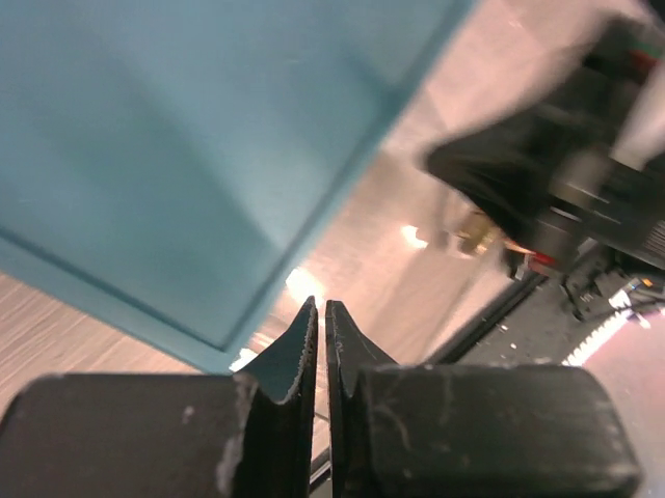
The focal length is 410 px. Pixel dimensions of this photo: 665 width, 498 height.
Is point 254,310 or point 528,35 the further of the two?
point 528,35

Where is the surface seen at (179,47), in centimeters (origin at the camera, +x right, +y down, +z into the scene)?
(-7.1, -9.5, 18.7)

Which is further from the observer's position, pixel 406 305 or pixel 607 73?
pixel 406 305

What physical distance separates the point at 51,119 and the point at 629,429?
2.378ft

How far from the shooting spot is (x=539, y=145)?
154mm

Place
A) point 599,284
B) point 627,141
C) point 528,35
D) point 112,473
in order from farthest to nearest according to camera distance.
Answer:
point 599,284, point 528,35, point 627,141, point 112,473

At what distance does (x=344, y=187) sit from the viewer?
0.726ft

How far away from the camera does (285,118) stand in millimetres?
206

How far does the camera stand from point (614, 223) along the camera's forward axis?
150 millimetres

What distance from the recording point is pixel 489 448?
0.03m

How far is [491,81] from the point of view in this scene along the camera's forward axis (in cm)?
41.4

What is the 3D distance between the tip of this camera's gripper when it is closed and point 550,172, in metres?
0.10

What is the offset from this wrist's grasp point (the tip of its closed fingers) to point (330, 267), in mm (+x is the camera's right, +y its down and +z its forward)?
(1, -3, 248)

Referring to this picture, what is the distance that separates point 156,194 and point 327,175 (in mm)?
86

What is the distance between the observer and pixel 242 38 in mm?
194

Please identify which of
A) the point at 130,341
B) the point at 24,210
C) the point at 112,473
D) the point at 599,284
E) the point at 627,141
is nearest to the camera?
the point at 112,473

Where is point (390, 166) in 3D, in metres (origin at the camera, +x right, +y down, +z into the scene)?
(0.055, -0.083, 0.398)

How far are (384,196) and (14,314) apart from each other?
33.6 centimetres

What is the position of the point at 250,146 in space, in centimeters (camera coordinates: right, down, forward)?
(-4.1, -5.2, 20.4)

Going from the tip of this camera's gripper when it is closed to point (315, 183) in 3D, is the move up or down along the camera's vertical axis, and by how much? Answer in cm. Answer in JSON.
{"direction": "up", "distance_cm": 5.4}

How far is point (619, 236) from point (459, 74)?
303 millimetres

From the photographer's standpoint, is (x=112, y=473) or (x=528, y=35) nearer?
(x=112, y=473)

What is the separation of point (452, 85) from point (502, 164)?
0.26 meters

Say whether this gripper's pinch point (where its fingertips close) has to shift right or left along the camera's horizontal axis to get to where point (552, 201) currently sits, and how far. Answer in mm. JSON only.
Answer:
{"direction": "right", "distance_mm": 89}

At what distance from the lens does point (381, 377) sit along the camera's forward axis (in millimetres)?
34

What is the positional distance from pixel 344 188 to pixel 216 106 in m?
0.08

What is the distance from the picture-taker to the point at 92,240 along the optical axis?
0.624ft
